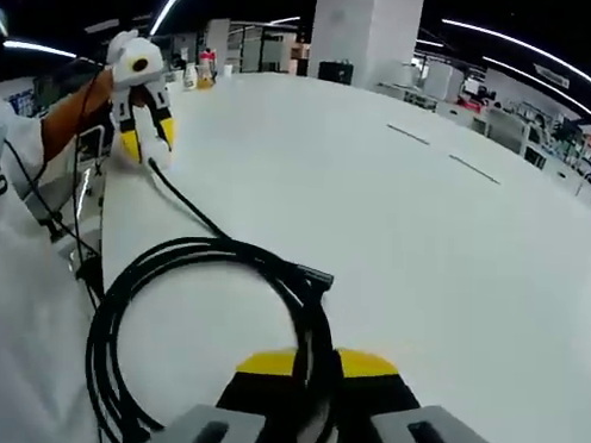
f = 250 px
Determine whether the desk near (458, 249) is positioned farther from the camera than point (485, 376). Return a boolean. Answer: true
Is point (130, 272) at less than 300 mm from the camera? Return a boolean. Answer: true
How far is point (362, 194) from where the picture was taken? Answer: 263 mm
